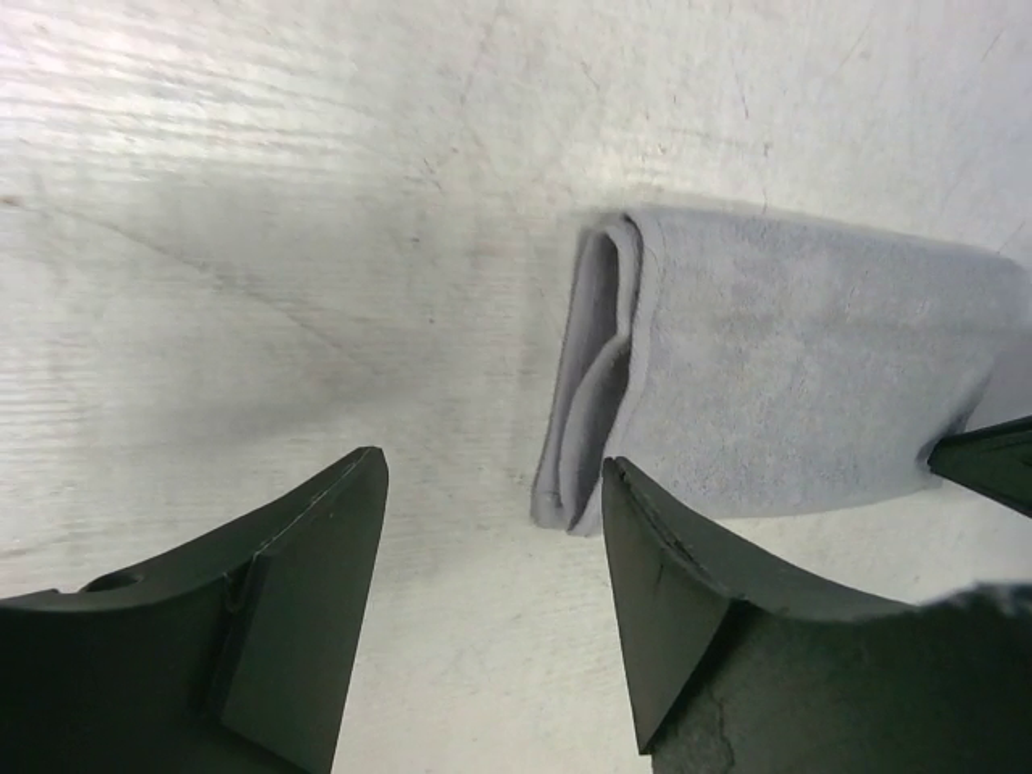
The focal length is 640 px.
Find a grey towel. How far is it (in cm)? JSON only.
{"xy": [779, 366], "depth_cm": 25.5}
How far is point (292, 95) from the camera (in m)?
0.172
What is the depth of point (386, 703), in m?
0.245
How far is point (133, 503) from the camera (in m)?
0.185
